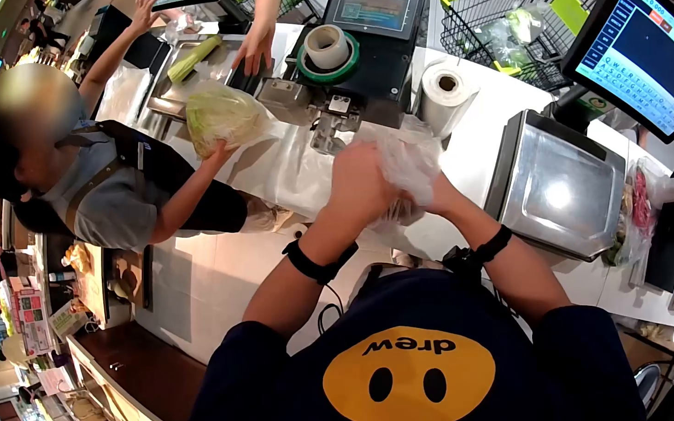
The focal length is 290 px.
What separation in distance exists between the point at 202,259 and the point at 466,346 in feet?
5.954

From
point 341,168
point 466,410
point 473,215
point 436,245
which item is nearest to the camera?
point 466,410

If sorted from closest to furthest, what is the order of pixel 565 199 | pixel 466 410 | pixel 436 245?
pixel 466 410 → pixel 565 199 → pixel 436 245

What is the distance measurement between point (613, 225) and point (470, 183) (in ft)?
1.468

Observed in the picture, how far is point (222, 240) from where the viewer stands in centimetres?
176.6

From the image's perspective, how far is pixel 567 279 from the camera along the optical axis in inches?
23.99

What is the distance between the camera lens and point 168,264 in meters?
1.782

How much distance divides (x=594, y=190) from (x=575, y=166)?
0.082 m

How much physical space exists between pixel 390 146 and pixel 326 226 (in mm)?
122

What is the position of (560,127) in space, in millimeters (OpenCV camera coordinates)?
(609, -223, 576)

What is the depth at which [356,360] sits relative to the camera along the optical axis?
0.279m

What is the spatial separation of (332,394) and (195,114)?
0.646 metres

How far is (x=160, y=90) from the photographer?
0.780m

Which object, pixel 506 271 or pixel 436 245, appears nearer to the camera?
pixel 506 271

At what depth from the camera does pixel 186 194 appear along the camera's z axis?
2.283 feet

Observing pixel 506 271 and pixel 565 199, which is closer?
pixel 506 271

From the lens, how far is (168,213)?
668mm

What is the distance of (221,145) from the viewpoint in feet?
2.200

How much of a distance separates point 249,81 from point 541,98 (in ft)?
2.994

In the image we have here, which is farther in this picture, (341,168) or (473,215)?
(473,215)

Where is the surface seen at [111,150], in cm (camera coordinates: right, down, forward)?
(-55.4, -13.5, 51.7)

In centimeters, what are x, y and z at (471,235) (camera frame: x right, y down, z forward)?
(19.8, 3.8, 38.5)

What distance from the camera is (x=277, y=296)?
36.6cm
